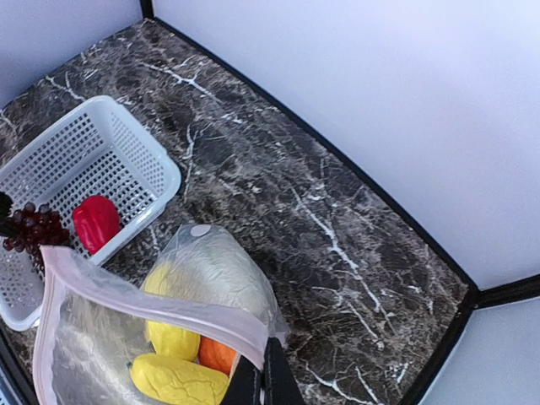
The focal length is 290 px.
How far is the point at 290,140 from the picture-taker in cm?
56.0

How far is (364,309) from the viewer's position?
0.440m

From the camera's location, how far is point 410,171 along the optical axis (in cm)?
47.8

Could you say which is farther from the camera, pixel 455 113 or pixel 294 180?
pixel 294 180

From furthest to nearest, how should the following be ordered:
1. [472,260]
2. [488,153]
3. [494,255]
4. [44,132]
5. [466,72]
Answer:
[472,260] > [494,255] > [44,132] > [488,153] > [466,72]

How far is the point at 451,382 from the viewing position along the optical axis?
0.389 meters

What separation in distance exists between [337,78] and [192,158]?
0.986 ft

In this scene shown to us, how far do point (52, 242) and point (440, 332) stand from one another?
690mm

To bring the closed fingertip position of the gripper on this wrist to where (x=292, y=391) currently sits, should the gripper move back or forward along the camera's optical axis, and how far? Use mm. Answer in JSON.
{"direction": "back", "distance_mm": 30}

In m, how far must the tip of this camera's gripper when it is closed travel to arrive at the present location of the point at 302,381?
0.371

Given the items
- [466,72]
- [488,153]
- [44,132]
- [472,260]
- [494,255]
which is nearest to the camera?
[466,72]

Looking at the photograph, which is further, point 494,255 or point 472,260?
point 472,260

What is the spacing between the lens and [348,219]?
1.655 feet

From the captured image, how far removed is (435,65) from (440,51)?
2.4 centimetres

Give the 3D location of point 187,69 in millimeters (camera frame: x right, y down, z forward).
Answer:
(-176, -315, 619)

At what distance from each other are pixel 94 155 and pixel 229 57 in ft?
1.280

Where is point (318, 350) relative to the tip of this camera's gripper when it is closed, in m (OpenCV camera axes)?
(0.088, 0.179, 0.314)

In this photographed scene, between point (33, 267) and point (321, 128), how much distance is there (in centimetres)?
62.5

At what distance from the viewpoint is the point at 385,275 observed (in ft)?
1.536

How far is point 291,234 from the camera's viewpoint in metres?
0.482

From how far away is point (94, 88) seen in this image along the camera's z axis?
0.575 meters

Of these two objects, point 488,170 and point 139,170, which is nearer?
point 488,170

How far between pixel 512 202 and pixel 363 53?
33.8 cm

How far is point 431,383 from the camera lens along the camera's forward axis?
0.416 m

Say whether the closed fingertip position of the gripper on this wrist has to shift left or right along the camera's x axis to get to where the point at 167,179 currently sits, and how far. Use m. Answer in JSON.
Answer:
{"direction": "left", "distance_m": 0.138}

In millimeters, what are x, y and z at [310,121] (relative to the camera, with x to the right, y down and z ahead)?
(102, -174, 592)

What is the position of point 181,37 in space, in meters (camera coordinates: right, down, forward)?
(-0.217, -0.447, 0.673)
